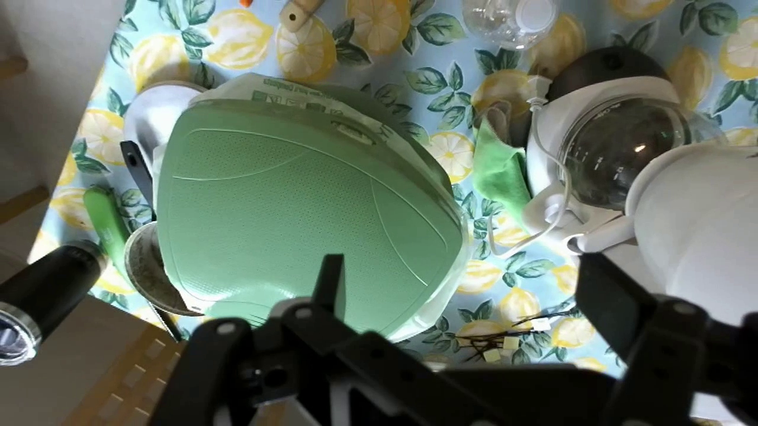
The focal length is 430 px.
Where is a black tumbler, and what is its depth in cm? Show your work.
Location: (47, 296)
Edge pixels: (13, 276), (64, 319)
Apparent span = sqrt((64 - 13)**2 + (319 - 276)**2) = 67 px
Actual span ~ 8.3 cm
Depth = focal length * actual span / apparent span = 430 * 8.3 / 67 = 53.3 cm
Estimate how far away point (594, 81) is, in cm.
49.7
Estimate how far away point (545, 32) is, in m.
0.350
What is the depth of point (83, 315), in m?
1.453
